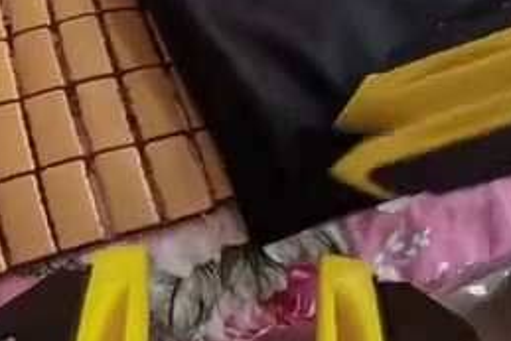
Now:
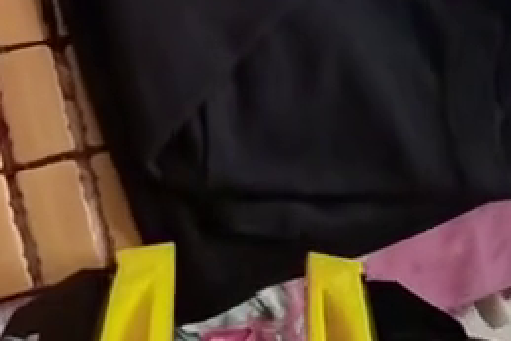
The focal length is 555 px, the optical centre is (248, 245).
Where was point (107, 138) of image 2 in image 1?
[206, 121]
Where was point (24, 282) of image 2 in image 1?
[151, 219]
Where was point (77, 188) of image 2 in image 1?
[187, 153]
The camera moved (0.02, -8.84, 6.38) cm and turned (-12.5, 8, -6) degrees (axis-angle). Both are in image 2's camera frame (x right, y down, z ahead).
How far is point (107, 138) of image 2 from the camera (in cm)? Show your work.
Same point in image 1: (206, 121)
Lens distortion: small
Corrected for the turn = (206, 121) rotated by (12.5, -8, 6) degrees = (141, -27)
Shift in y = -27 - 138 = -165 px
Pixels from centre = -27 - 245 = -272 px
Depth = (focal length * move down - pixels from centre * move ahead) / shift = (555 * (-8.84) - (-272) * 6.38) / (-165) = (-4906.2 - (-1735.36)) / (-165) = -3170.84 / (-165) = 19.2 cm
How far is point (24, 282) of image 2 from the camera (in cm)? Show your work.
Same point in image 1: (151, 219)
Lens distortion: too large to triangulate
Depth by eye ~ 18.3 cm
